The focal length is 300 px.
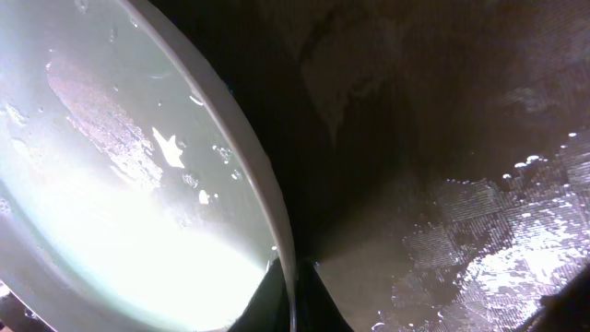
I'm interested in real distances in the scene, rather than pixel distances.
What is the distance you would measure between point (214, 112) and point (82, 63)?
0.173 feet

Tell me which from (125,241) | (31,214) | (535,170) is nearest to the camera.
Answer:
(535,170)

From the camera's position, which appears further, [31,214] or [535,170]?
[31,214]

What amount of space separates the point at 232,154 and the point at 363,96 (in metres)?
0.041

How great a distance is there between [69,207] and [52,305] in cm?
6.6

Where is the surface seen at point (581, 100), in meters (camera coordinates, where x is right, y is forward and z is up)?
(0.055, 0.057, 0.012)

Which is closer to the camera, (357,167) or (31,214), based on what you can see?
(357,167)

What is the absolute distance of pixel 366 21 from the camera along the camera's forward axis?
0.065 metres

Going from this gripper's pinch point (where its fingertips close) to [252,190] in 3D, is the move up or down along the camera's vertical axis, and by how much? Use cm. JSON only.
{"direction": "up", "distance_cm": 2.7}

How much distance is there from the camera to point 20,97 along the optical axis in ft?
0.388

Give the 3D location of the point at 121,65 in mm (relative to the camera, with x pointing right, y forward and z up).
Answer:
(-52, 90, 30)

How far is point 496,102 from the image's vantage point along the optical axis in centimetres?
6.2

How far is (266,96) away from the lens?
0.081 meters

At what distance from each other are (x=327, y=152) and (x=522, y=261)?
5.5 cm

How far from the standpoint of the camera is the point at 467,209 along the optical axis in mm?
73

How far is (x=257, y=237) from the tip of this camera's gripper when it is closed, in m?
0.016

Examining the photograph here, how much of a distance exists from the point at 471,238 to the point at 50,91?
14.6 cm

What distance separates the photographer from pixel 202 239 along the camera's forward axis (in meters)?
0.110

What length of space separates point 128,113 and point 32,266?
0.423ft

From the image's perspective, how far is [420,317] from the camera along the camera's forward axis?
0.093 metres

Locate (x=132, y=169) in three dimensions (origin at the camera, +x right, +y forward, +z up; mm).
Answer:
(-59, 109, -2)

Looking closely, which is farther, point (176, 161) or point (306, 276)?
point (176, 161)

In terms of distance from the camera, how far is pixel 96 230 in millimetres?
139

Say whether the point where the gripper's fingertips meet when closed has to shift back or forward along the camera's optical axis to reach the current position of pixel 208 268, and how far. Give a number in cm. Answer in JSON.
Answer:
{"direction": "forward", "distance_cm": 2.1}

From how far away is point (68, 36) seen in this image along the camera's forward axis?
93 millimetres

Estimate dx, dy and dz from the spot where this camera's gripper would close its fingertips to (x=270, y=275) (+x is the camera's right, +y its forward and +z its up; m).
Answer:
(-0.006, -0.015, 0.006)

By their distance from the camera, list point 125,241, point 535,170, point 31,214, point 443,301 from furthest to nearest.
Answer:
point 31,214
point 125,241
point 443,301
point 535,170
